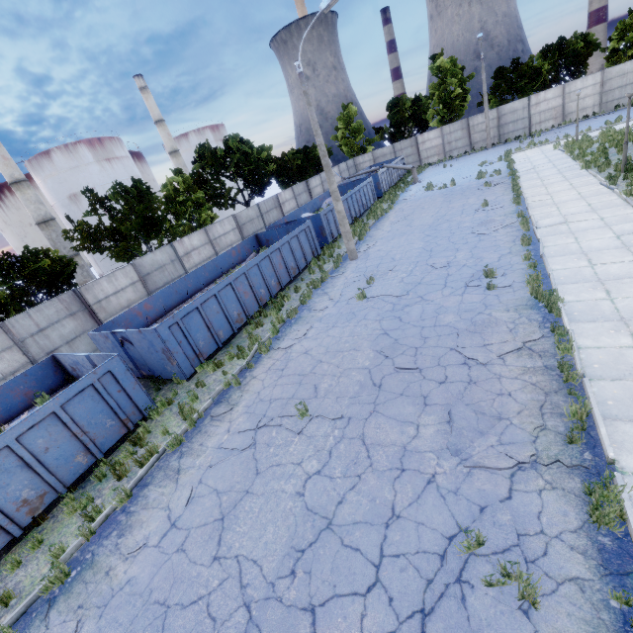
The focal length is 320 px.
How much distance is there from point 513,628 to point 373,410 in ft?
13.0

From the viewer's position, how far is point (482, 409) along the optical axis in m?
6.24

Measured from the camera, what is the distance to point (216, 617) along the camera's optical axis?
464 centimetres

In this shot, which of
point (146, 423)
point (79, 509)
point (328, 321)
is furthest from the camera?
point (328, 321)

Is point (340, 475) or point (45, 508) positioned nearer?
point (340, 475)

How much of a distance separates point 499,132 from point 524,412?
1611 inches

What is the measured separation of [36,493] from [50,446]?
101cm

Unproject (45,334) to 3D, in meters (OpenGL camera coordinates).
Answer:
(-11.41, -0.77, -13.30)

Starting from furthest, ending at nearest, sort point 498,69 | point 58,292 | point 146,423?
point 498,69 → point 58,292 → point 146,423

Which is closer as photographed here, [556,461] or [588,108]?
[556,461]

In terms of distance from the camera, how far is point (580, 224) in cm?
1193

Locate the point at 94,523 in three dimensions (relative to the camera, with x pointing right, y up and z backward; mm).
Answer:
(-4733, -4417, -6746)

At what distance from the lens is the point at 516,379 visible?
21.7 ft

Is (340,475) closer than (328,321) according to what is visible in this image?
Yes

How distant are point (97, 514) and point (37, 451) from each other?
2159 millimetres

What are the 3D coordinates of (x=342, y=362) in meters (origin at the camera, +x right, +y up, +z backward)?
(0.76, -1.33, -9.16)

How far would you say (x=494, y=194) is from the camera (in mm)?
19172

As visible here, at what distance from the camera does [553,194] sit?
15.7 m

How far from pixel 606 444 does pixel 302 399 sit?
19.5 ft

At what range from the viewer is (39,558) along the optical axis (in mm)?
6613

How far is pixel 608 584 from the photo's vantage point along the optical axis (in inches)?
144

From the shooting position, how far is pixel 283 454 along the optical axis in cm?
690

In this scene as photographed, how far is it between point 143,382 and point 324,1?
15.9 m
